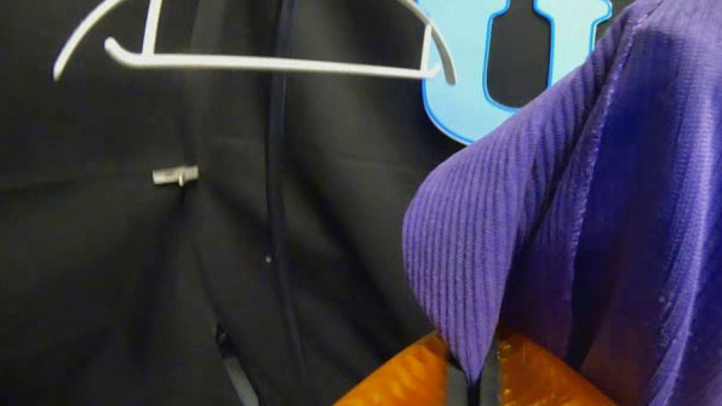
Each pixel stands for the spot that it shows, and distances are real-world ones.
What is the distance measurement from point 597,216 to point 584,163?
18mm

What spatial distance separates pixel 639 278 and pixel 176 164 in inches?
33.19

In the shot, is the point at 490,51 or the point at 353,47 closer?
the point at 490,51

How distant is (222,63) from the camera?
0.720 ft

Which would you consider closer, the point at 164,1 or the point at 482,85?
the point at 482,85

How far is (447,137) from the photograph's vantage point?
594 millimetres

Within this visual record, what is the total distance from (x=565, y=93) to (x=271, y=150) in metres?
0.309

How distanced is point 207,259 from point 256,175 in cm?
28.7

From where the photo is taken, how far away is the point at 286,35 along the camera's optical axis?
324mm

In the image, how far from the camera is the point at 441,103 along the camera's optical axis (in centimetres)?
57.2

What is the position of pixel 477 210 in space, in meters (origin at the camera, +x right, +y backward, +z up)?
(0.032, -0.103, -0.003)

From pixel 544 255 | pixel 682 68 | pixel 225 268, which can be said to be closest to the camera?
pixel 682 68

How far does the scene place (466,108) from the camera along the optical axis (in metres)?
0.556

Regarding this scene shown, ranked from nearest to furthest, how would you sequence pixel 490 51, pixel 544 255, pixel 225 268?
pixel 544 255, pixel 490 51, pixel 225 268

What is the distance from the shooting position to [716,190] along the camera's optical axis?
6.3 centimetres

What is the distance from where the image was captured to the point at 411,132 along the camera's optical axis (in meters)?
0.618

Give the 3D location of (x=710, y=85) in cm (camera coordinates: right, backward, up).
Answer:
(7.7, -5.6, 2.8)

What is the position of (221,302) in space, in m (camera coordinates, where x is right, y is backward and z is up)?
(-0.353, -0.882, -0.277)

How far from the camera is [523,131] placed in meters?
0.097

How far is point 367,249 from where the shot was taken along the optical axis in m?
0.705

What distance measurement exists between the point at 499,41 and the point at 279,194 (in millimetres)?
422

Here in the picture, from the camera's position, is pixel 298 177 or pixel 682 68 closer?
pixel 682 68
